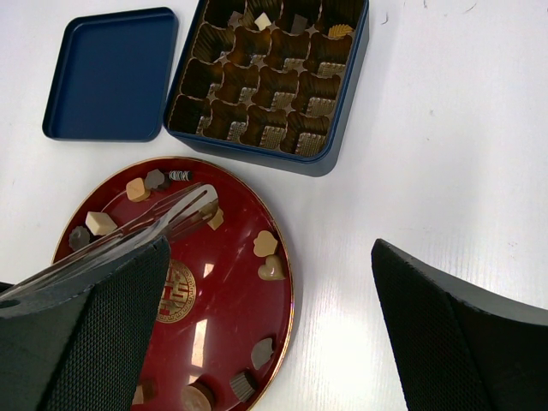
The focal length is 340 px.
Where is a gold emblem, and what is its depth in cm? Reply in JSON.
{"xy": [180, 287], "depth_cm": 37.6}
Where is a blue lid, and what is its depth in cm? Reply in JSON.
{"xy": [111, 77], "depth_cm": 46.1}
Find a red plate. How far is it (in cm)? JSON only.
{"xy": [206, 336], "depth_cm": 35.8}
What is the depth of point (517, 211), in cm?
30.3
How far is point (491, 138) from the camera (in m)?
0.32
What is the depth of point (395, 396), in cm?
30.5
